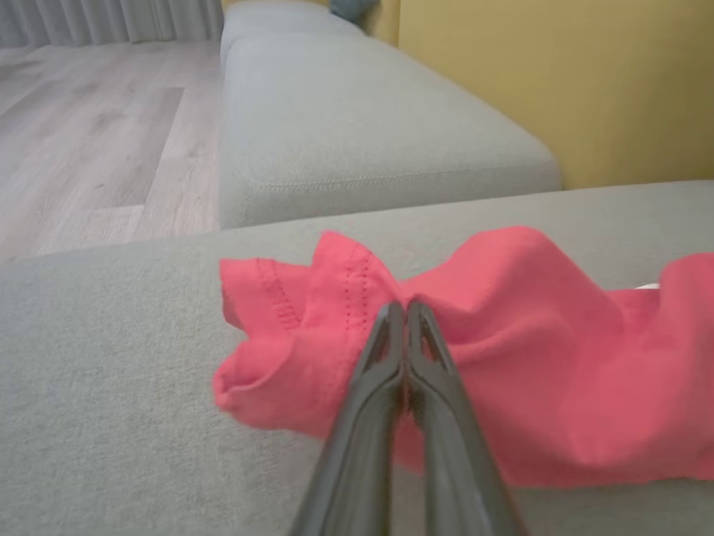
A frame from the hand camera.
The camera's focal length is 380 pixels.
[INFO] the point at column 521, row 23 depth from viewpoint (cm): 73
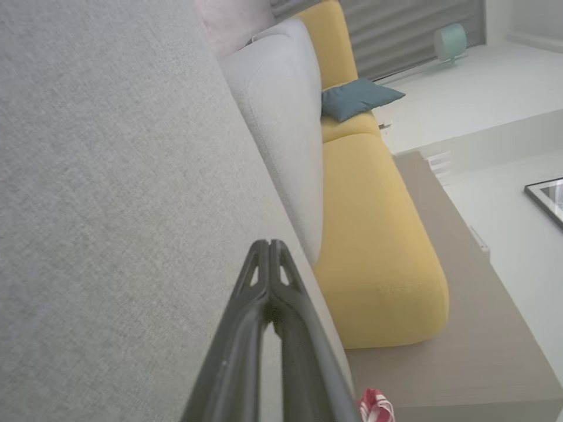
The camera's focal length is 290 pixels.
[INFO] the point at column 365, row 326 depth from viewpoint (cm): 87
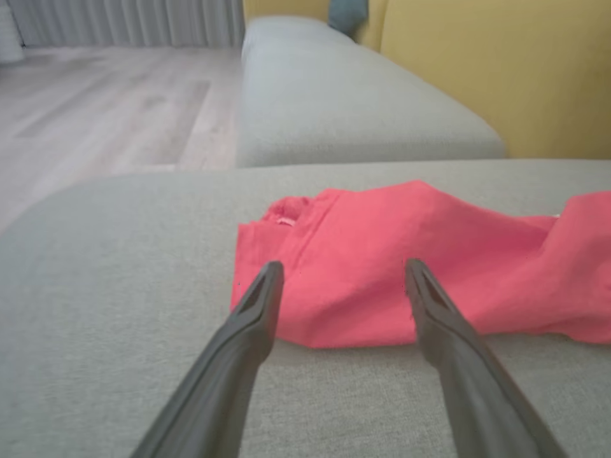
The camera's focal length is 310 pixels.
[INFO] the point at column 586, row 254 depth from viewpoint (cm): 19
